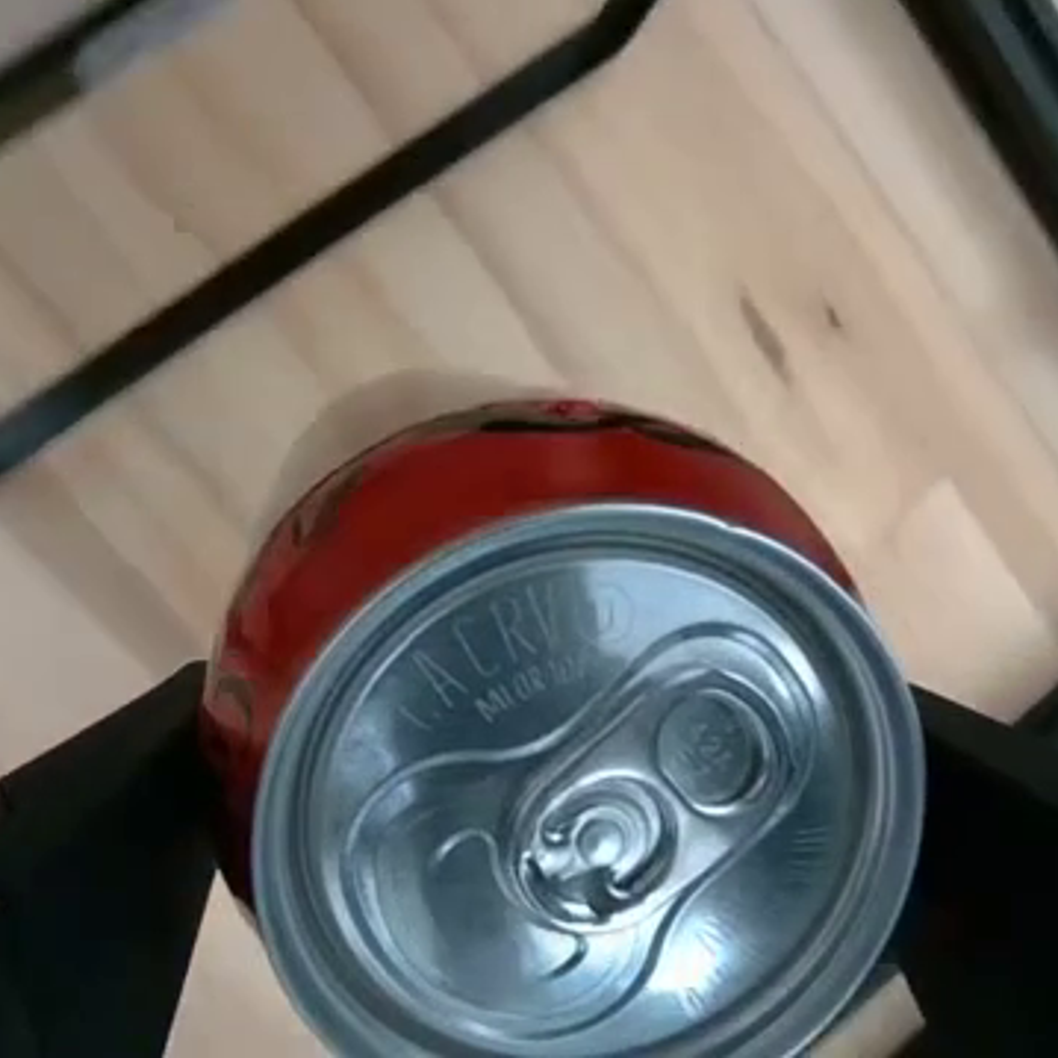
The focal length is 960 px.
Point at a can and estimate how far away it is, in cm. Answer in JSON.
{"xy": [564, 738], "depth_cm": 7.5}
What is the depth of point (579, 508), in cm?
7.3
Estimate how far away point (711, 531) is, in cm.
7.4
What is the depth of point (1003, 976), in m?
0.076
